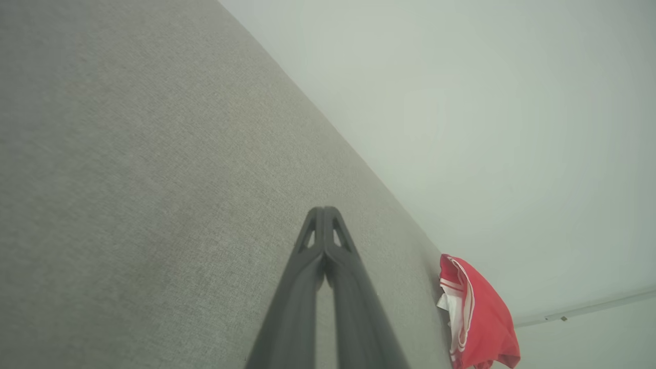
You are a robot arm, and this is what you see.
### Distance of the spot at (480, 333) relative to the spot at (184, 155), in cm? Digits only.
51.2

### Which one is more distant from the lens: the spot at (247, 42) or the spot at (143, 235)?
spot at (247, 42)

### Can you measure the spot at (140, 134) to the spot at (523, 236), in cm? Digits only.
107.3

### hey which is further back, the spot at (480, 333) or the spot at (523, 236)
spot at (523, 236)

### Estimate depth: the spot at (541, 144). Use cm. Digits only.
65.7

### is the camera less than 10 cm away from the spot at (184, 155)
Return a boolean.
False

### Estimate the true distance between the spot at (143, 235) and the spot at (541, 144). Use cm. Digits only.
87.1

### How far is the spot at (140, 134) from where the picture was taken, in cm? Digits only.
17.4

